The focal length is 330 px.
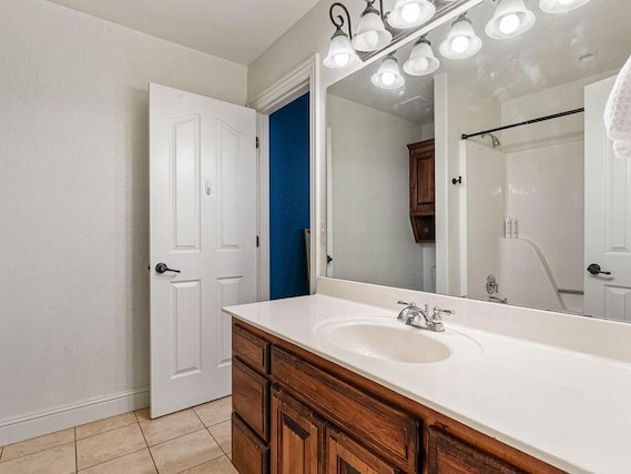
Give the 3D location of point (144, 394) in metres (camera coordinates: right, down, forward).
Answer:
(-1.12, 1.03, 2.24)

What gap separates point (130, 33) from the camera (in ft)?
7.21

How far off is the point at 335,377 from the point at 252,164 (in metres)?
1.92

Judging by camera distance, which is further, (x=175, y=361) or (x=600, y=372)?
(x=175, y=361)

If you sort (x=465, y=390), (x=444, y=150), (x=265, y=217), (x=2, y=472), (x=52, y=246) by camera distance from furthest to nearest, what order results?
1. (x=265, y=217)
2. (x=52, y=246)
3. (x=2, y=472)
4. (x=444, y=150)
5. (x=465, y=390)

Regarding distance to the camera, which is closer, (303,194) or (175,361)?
(175,361)

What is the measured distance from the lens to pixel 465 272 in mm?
1215

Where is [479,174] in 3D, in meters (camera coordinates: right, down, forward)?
(0.60, -0.22, 1.19)

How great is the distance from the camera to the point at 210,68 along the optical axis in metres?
2.51

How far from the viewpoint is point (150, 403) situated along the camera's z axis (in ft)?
7.04

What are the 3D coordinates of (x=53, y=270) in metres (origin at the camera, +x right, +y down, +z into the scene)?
(-1.51, 0.19, 1.99)

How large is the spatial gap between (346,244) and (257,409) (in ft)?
2.86

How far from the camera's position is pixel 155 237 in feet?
6.89

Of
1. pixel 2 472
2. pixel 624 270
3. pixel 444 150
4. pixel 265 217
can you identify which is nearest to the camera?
pixel 624 270

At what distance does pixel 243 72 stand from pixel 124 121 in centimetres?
98

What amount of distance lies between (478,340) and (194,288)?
1802 mm

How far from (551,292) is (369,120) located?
1.11 meters

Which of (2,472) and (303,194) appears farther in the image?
(303,194)

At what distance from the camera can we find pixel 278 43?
2.25 meters

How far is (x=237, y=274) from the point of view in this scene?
2434 millimetres

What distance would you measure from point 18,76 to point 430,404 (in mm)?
2540

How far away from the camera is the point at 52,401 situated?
6.51ft

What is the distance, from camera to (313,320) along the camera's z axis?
1.29 metres
